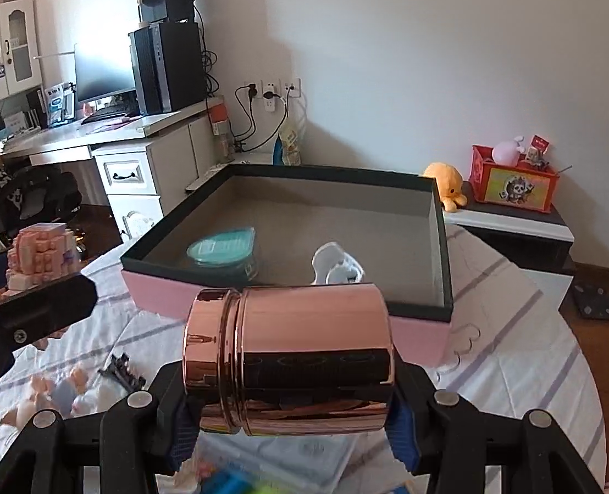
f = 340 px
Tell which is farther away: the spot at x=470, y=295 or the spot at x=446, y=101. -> The spot at x=446, y=101 is more distant.
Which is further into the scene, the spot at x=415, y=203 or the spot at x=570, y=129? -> The spot at x=570, y=129.
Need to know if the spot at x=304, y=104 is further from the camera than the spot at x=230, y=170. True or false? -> True.
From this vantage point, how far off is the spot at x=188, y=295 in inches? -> Looks like 10.6 in.
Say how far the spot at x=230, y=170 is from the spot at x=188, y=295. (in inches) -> Just about 9.4 in.
